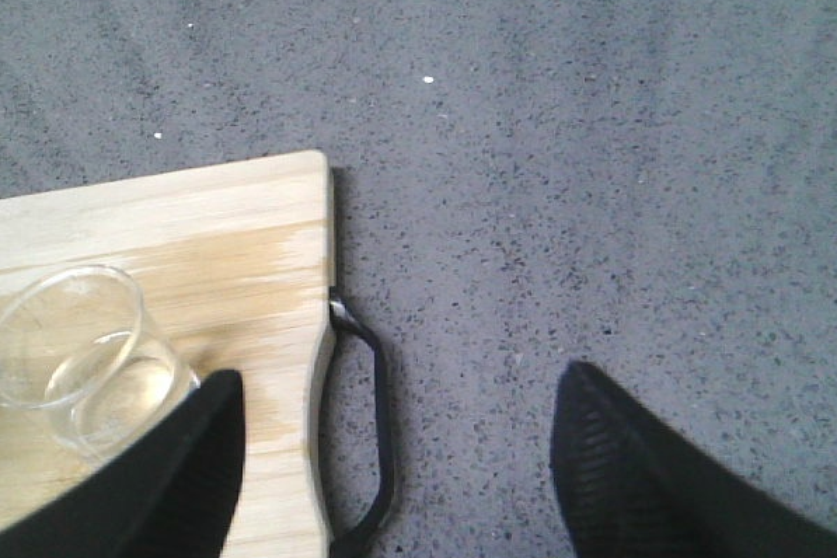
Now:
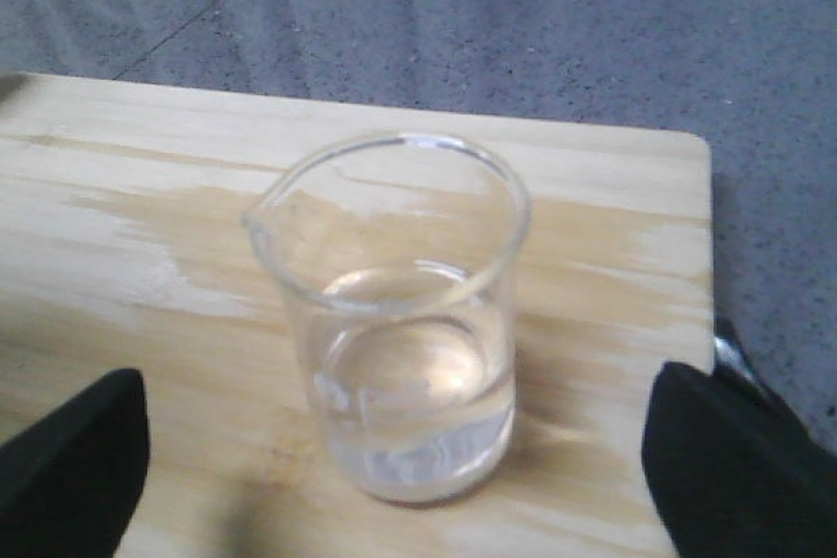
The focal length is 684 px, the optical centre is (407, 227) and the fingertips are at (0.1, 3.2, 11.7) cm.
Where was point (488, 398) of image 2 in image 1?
[169, 399]
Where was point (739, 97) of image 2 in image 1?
[360, 94]
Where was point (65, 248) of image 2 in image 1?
out of view
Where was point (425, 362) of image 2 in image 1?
[141, 389]
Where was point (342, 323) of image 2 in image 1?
[65, 407]
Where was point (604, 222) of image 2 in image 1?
[259, 241]
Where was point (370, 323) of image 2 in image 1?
[86, 395]
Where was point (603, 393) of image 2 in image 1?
[261, 365]
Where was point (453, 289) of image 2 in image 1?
[124, 348]
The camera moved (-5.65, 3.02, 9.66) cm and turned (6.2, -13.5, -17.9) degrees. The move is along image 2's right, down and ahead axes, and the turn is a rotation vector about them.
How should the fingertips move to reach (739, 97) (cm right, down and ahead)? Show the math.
Same point in image 1: (360, 94)
Lens distortion: small
Without the rotation = (360, 94) rotated by (-6.2, 13.5, 17.9) degrees = (551, 184)
Parallax in x = 551 - 739 = -188 px
Pixels from centre = 551 - 407 = 144 px
Depth = (focal length × move right - pixels from centre × move ahead) / parallax = (684 × (-5.65) - 144 × 9.66) / (-188) = (-3864.6 - 1391.04) / (-188) = -5255.64 / (-188) = 28.0 cm
Right of the camera = (x - centre x) × depth / focal length = (739 - 407) × 28.0 / 684 = 13.6 cm
Down from the camera = (y - centre y) × depth / focal length = (97 - 227) × 28.0 / 684 = -5.3 cm
Offset = (right, down, depth) - fingertips = (13.6, -5.3, 28.0) - (0.1, 3.2, 11.7) = (13.5, -8.5, 16.3) cm
Between the fingers? no
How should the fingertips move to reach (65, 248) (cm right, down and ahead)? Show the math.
Same point in image 1: out of view, so can't triangulate
Depth ≈ 21.7 cm
Right of the camera ≈ -10.7 cm
Down from the camera ≈ 0.7 cm
Offset = (right, down, depth) - fingertips = (-10.7, 0.7, 21.7) - (0.1, 3.2, 11.7) = (-10.8, -2.5, 10.0) cm
Between the fingers? no
